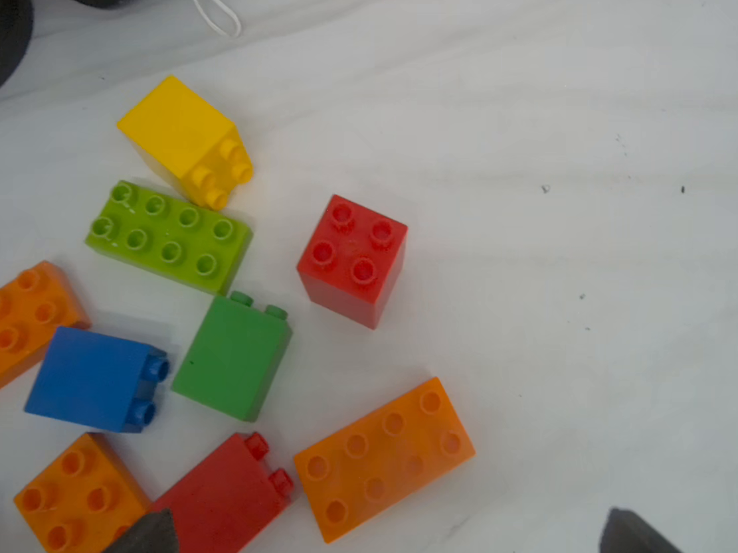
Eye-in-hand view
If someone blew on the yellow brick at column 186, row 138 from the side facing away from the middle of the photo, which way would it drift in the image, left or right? right
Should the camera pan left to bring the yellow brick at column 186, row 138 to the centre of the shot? yes
